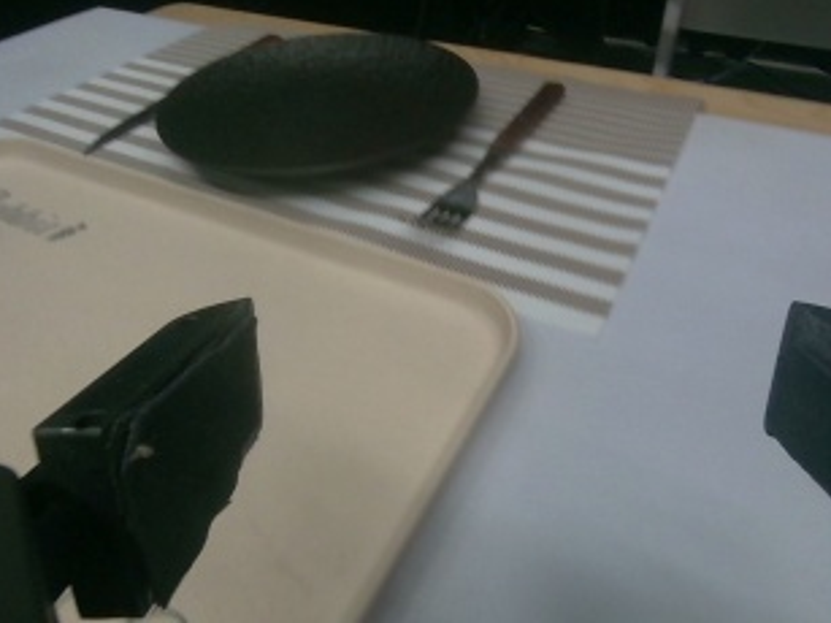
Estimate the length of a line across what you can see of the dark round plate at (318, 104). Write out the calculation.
True span ≈ 20.2 cm
Edges: (163, 105), (472, 105)
Span in the image = 472 − 163 = 309 px
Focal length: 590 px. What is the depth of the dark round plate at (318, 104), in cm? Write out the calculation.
Distance from the camera = focal length × true span ÷ span in the image = 590 × 20.2 ÷ 309 = 38.6 cm
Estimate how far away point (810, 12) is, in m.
1.412
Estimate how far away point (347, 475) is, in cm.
20.5
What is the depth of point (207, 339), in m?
0.076
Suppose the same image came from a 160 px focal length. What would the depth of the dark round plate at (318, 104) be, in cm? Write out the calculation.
Distance from the camera = focal length × true span ÷ span in the image = 160 × 20.2 ÷ 309 = 10.5 cm
